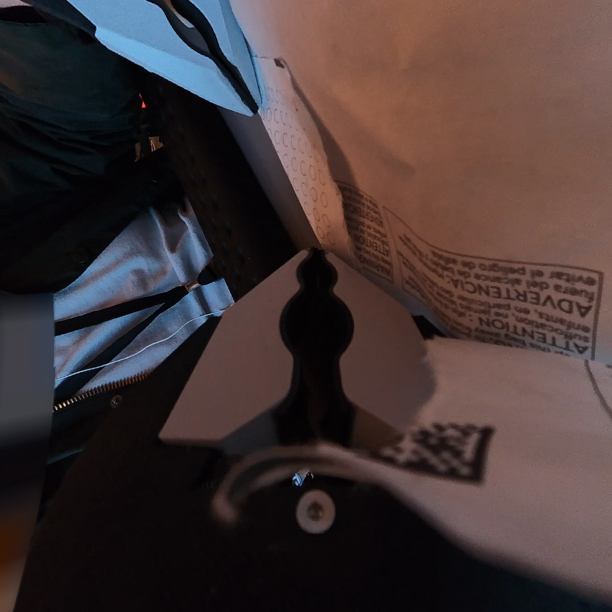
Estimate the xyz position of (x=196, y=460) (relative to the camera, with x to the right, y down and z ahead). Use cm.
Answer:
(-2.0, 2.8, 6.4)

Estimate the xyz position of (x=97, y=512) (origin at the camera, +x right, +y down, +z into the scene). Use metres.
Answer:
(-0.033, 0.033, 0.058)

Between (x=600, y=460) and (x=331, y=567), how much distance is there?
0.155 ft

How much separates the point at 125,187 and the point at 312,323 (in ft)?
1.11

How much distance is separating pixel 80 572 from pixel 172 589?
0.047 ft

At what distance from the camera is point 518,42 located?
5.6 cm

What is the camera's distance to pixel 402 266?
0.11m

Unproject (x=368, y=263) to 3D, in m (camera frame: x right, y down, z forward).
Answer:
(0.025, -0.017, 0.124)

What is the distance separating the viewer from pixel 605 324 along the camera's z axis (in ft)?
0.20

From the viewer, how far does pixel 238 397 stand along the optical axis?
74 mm

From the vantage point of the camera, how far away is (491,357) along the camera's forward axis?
8.0 cm

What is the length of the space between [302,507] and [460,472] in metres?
0.03

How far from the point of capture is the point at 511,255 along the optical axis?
0.233 ft

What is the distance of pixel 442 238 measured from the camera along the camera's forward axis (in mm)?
85

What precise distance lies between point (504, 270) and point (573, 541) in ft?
0.16

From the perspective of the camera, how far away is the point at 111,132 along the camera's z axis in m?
0.34

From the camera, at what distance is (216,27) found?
0.419 ft
